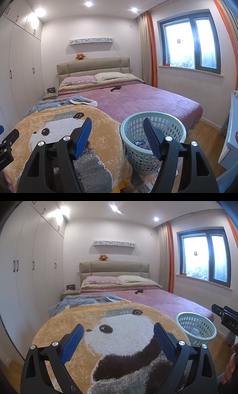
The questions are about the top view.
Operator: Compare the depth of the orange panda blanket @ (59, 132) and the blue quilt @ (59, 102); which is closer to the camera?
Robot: The nearer one is the orange panda blanket.
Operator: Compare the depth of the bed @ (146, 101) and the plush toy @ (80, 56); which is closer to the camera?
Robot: The nearer one is the bed.
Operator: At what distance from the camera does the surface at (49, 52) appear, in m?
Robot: The surface at (49, 52) sits about 1.753 metres away.
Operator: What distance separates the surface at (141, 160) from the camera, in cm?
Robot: About 27.8 centimetres.
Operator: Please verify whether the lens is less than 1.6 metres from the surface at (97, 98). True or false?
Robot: true
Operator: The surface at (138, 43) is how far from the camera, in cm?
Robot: It's about 256.8 centimetres away.
